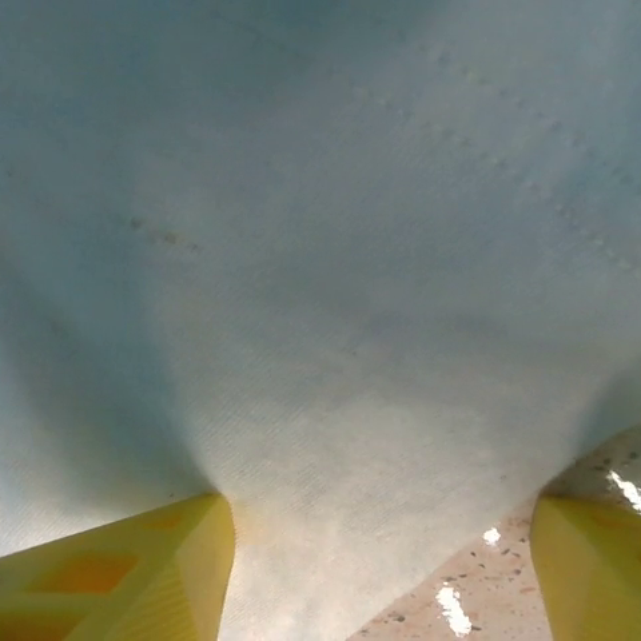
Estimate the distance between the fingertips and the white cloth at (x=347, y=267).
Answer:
The gap is 0.052 meters.
